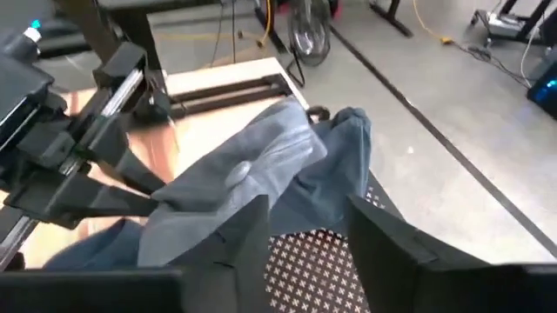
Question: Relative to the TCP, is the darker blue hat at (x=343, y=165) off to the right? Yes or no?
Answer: Yes

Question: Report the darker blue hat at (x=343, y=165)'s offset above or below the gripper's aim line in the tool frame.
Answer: Down 7.4 centimetres

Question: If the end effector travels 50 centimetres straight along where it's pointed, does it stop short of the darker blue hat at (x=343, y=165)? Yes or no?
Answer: No

